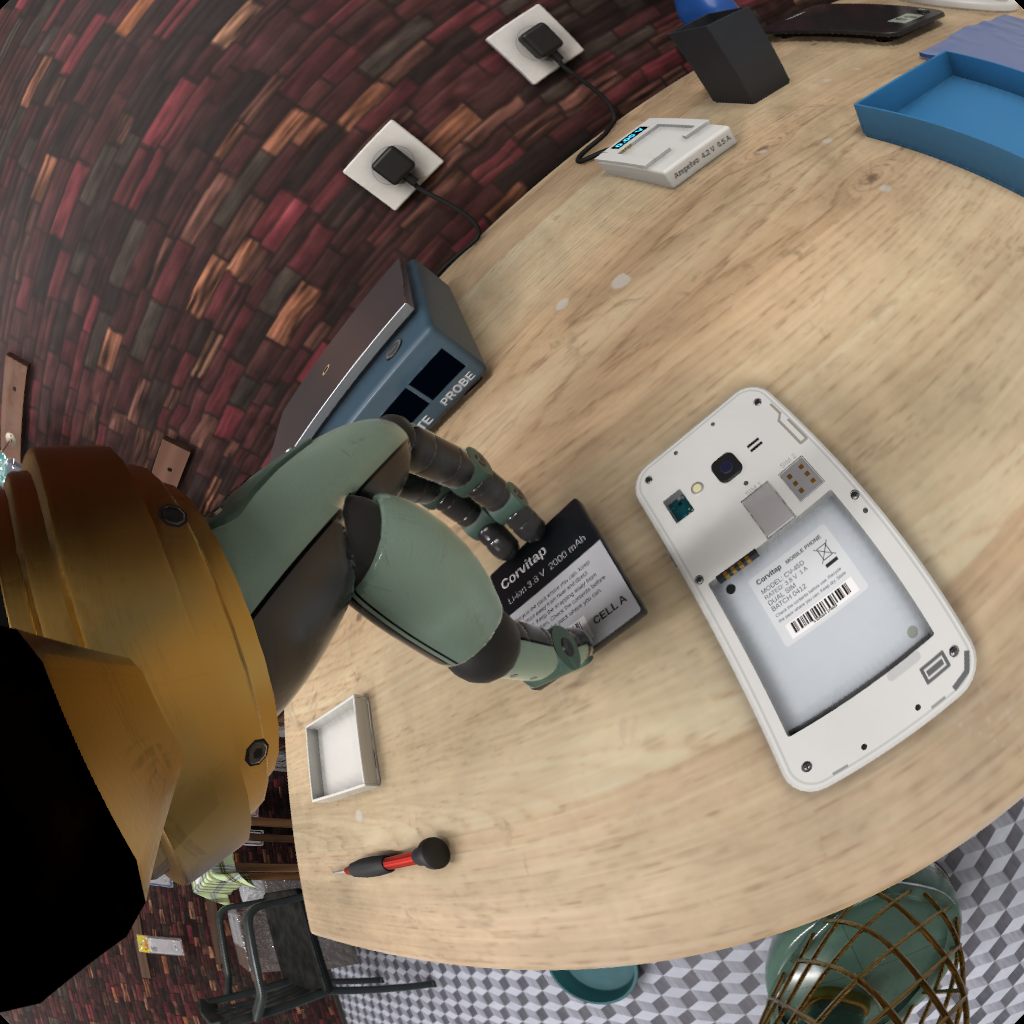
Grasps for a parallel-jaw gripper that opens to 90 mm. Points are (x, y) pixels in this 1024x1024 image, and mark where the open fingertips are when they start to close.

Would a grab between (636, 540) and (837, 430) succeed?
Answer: Yes

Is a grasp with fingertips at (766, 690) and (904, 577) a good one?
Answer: No

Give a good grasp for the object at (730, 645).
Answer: [[686, 640], [891, 483]]

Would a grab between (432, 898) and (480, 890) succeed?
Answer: No

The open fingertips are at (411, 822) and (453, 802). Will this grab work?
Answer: No

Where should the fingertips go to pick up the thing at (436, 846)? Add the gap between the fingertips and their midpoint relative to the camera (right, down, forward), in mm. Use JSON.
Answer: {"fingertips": [[432, 823], [451, 879]], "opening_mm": 31, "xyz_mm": [-34, 163, 162]}

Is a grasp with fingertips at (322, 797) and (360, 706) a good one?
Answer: No

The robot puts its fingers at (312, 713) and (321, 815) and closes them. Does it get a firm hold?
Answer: No

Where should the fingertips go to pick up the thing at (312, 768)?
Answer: [[337, 699], [350, 812]]

